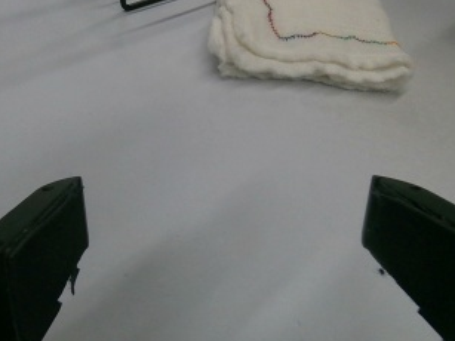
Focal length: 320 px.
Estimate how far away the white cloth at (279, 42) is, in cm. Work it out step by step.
Physical span ≈ 13.4 cm
Edges: (209, 42), (394, 42)
Span in the image = 394 − 209 = 185 px
Depth = focal length × physical span / span in the image = 320 × 13.4 / 185 = 23.2 cm
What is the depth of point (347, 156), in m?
0.184
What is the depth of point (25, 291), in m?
0.066
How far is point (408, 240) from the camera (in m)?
0.068
